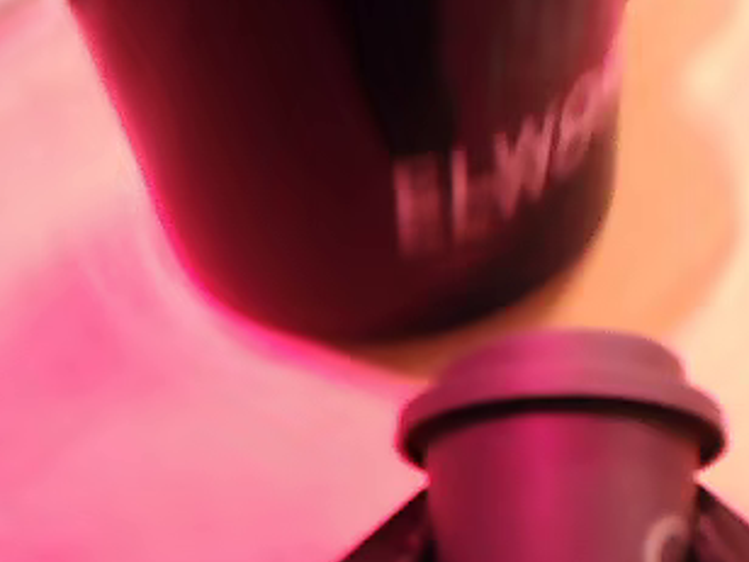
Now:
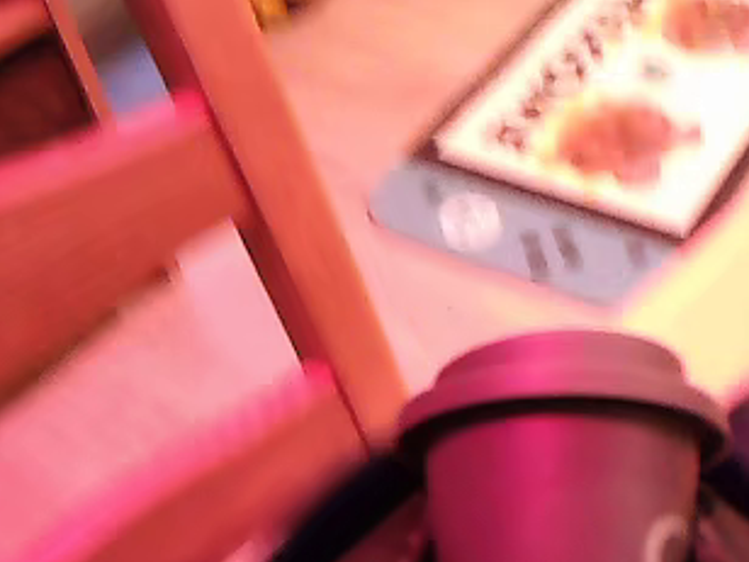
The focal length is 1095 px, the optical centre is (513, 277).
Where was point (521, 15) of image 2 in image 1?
out of view
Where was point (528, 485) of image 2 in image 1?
moved
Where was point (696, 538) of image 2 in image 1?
on the gripper
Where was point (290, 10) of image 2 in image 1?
out of view
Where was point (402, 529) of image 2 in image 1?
on the gripper
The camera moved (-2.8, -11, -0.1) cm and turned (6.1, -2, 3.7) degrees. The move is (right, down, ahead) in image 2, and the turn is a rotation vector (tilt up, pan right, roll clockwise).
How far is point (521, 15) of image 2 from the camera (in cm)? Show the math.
Same point in image 1: out of view, so can't triangulate
Depth by eye ≈ 177.4 cm
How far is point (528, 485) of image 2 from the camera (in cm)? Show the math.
Same point in image 1: it moved, so can't triangulate
Depth by eye ≈ 10.4 cm
